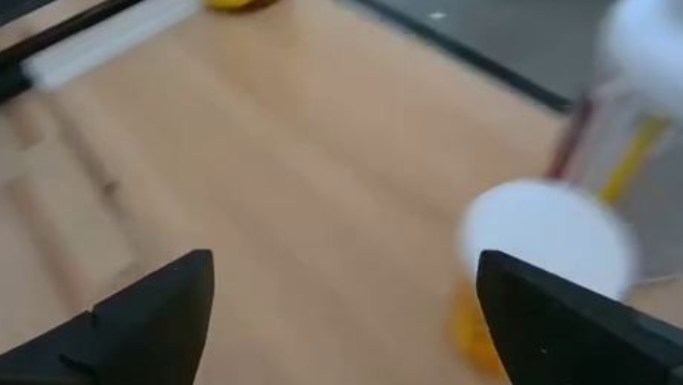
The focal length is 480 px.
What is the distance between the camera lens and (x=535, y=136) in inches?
9.98

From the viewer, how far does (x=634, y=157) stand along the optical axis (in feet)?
0.51

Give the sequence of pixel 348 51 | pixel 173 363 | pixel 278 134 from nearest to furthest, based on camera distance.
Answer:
pixel 173 363 → pixel 278 134 → pixel 348 51

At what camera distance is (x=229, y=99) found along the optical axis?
0.938 ft

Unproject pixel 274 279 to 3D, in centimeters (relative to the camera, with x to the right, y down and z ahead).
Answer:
(-3.0, 3.8, 21.2)

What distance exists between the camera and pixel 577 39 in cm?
190.6

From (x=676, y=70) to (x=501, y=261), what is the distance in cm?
8.2

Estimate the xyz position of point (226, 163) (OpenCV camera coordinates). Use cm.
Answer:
(-6.2, -1.6, 25.5)

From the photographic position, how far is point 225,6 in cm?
33.4

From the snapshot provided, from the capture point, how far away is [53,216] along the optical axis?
1.395ft

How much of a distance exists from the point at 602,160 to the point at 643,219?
0.03m

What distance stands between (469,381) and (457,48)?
191.1 centimetres

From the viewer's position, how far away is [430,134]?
259 mm

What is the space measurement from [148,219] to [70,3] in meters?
0.59

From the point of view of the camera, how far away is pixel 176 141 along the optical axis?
10.53 inches

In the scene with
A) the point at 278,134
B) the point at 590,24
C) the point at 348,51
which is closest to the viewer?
the point at 278,134

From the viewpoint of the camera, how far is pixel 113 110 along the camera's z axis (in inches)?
11.30

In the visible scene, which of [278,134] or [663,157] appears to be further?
[278,134]

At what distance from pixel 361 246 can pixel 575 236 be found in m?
0.10

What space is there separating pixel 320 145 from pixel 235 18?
0.14 meters

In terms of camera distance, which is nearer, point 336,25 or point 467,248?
point 467,248

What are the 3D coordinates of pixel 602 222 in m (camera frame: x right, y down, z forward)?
(0.075, 0.009, 0.145)
